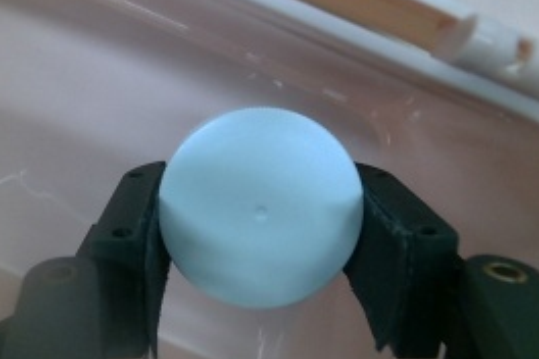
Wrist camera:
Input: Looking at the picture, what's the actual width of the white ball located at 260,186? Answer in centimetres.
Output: 4.0cm.
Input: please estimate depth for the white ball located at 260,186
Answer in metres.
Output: 0.087m.
